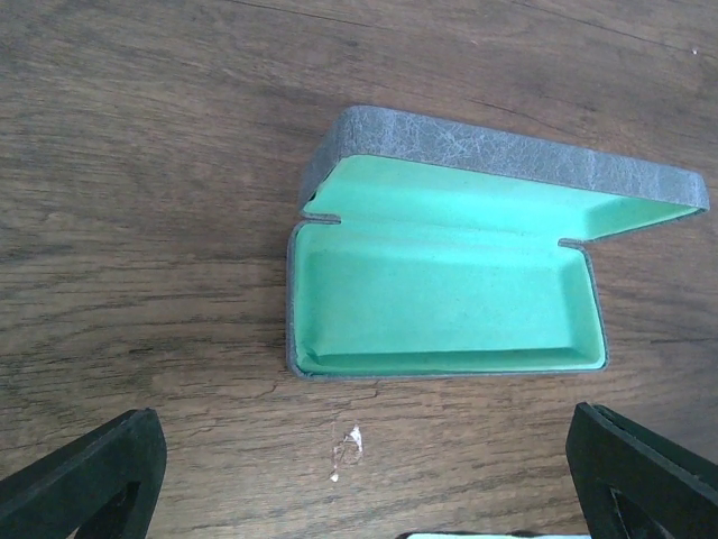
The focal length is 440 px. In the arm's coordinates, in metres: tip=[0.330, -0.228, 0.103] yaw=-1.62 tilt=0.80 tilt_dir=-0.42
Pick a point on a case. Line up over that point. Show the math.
Case: pixel (438, 261)
Going straight down, the gripper lands at: (287, 422)
Gap right in the picture ≈ 0.072 m
Gap up in the picture ≈ 0.076 m
Picture right, in the arm's axes = (cos(yaw), sin(yaw)) = (cos(-1.62), sin(-1.62)) = (-0.049, -0.999)
Picture up, in the arm's axes = (-sin(yaw), cos(yaw)) = (0.999, -0.049)
Move = gap right * picture right + gap up * picture up = 0.072 * (-0.049, -0.999) + 0.076 * (0.999, -0.049) = (0.072, -0.076) m
New position = tip + move = (0.330, -0.228) + (0.072, -0.076) = (0.402, -0.304) m
Length of the move = sqrt(0.072^2 + (-0.076)^2) = 0.105 m
Lined up already (within 0.02 m)? 0.105 >= 0.02, so no
